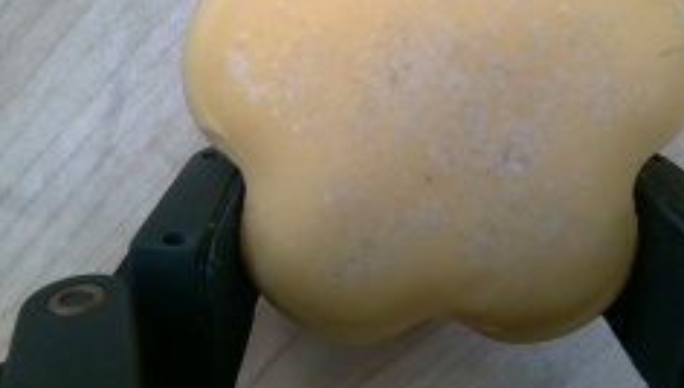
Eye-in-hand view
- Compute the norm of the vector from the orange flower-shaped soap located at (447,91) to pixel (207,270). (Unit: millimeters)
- 33 mm
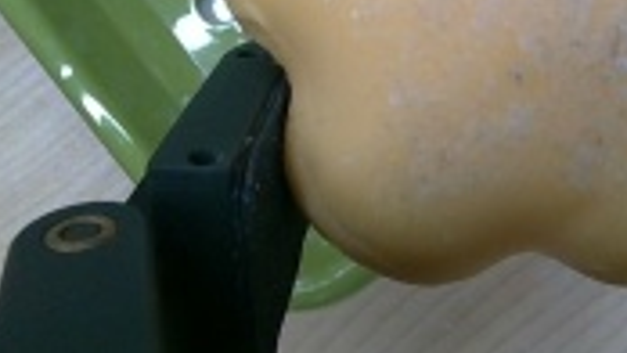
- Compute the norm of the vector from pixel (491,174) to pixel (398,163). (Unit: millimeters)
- 9 mm
